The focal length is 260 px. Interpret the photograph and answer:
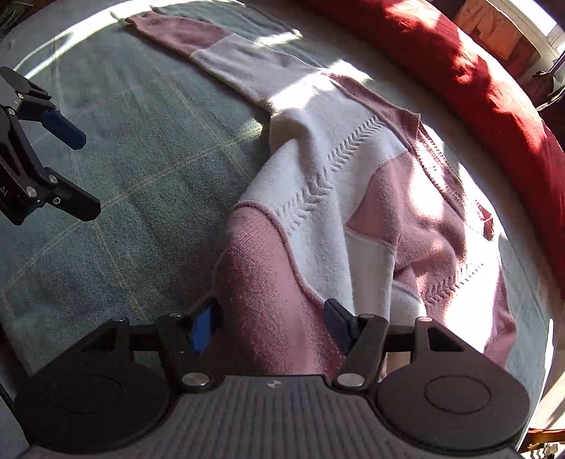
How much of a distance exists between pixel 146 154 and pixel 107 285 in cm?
13.8

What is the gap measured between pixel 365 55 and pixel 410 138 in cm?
24.8

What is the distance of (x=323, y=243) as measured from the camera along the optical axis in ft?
0.642

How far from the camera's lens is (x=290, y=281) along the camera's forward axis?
0.486ft

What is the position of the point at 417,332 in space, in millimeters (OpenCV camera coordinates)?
(50, 31, 77)

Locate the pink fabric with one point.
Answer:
[268,289]

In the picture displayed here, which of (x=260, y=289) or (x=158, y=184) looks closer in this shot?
(x=260, y=289)

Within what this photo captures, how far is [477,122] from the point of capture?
0.377 meters

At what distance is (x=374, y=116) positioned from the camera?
1.092 ft

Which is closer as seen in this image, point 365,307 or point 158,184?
point 365,307

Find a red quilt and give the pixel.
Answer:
[476, 71]

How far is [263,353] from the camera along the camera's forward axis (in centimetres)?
12.4

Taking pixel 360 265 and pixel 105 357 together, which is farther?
pixel 360 265

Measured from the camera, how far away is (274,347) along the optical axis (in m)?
0.127

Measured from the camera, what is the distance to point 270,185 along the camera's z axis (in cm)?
19.5

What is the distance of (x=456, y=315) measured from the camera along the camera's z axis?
0.811ft

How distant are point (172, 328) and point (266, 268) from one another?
6.5 cm

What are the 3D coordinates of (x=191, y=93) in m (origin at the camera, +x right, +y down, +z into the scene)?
(-0.103, -0.188, 0.282)

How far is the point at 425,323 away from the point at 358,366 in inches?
1.51
